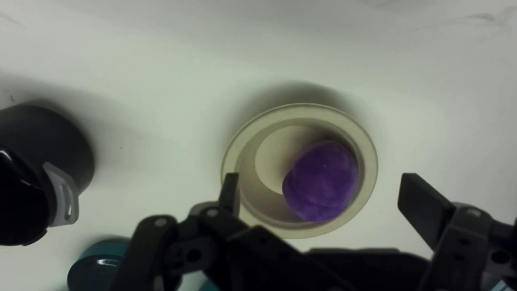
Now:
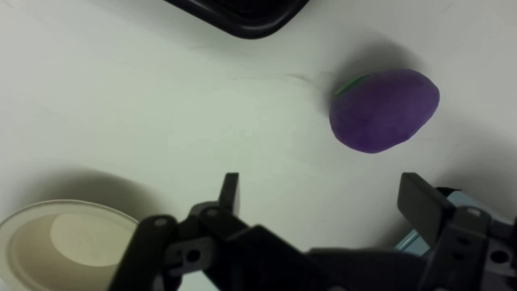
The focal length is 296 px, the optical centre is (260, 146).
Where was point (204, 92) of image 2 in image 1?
[387, 50]
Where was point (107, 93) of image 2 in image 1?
[300, 65]
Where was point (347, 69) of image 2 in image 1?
out of view
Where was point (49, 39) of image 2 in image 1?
[257, 22]
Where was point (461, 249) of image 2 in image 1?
on the gripper
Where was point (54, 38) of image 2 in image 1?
[262, 21]
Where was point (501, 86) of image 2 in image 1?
out of view
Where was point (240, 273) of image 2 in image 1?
on the gripper
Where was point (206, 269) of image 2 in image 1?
on the gripper
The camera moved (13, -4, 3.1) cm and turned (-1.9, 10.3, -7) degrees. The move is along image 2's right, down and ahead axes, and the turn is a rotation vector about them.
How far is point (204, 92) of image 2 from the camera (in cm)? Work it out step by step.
Match in image 1: (387, 50)
Lens distortion: small
Corrected for the turn = (387, 50) rotated by (1.9, -10.3, 7) degrees = (339, 58)
Parallax in x = 339 - 204 = 135 px
Pixels from centre = 339 - 260 = 79 px
Depth = (focal length × move right - pixels from centre × move ahead) / parallax = (296 × 13 - 79 × 3.1) / 135 = (3848 - 244.9) / 135 = 3603.1 / 135 = 26.7 cm
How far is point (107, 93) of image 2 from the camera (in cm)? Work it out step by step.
Match in image 1: (300, 65)
Lens distortion: small
Corrected for the turn = (300, 65) rotated by (1.9, -10.3, 7) degrees = (257, 58)
Parallax in x = 257 - 107 = 150 px
Pixels from centre = 257 - 260 = -3 px
Depth = (focal length × move right - pixels from centre × move ahead) / parallax = (296 × 13 - (-3) × 3.1) / 150 = (3848 - (-9.3)) / 150 = 3857.3 / 150 = 25.7 cm
